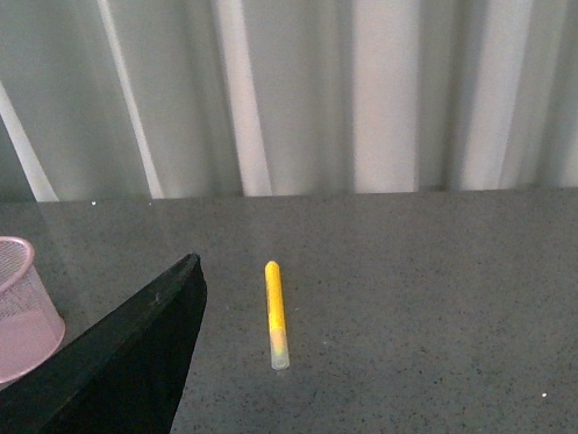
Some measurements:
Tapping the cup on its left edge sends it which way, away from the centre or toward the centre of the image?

toward the centre

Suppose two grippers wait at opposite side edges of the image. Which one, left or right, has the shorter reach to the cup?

left

